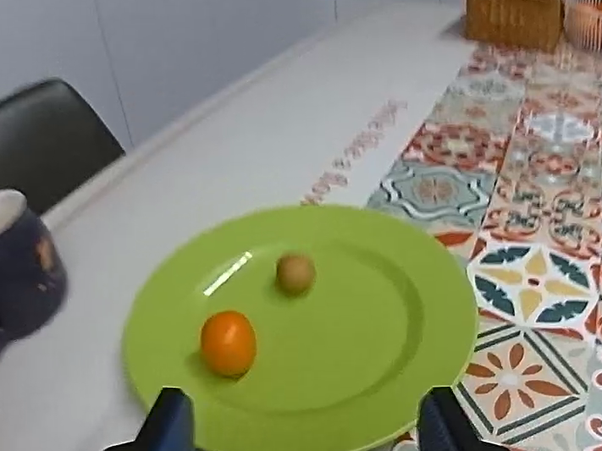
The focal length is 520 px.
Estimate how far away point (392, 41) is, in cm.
82.0
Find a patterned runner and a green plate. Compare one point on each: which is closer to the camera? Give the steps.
Patterned runner: at (540, 170), depth ≈ 46.1 cm
Green plate: at (351, 354), depth ≈ 30.9 cm
Depths: 30.9 < 46.1
Closer to the camera: green plate
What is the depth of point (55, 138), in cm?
54.6
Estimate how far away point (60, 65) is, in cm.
96.4
